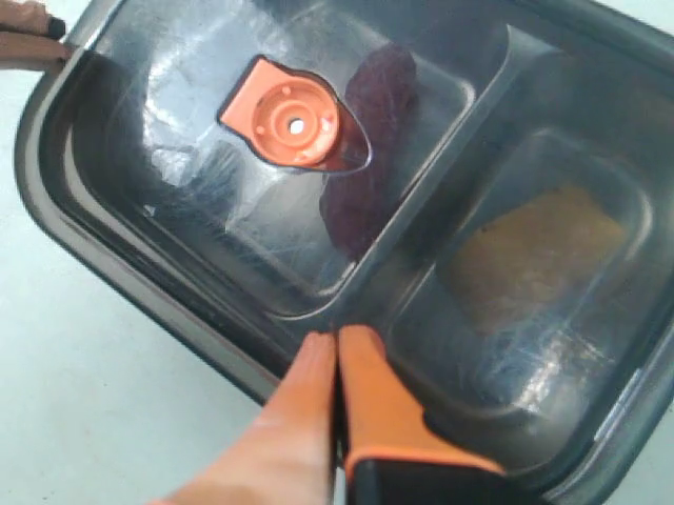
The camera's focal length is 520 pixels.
[request] If I drew a straight line from the surface at (53,453) to the surface at (193,436), how long would it be?
(A) 3.8 centimeters
(B) 7.1 centimeters
[reply] B
[request] Quick check: how far is the surface at (405,447) from the surface at (36,184)?
(A) 5.0 centimeters
(B) 9.2 centimeters
(C) 31.4 centimeters
(D) 17.0 centimeters
[reply] D
[request] Need to know the nearer one: the surface at (378,372) or the surface at (53,453).
(A) the surface at (53,453)
(B) the surface at (378,372)
[reply] B
[request] What is the depth value of the surface at (36,184)?
(A) 10.3 centimeters
(B) 18.7 centimeters
[reply] B
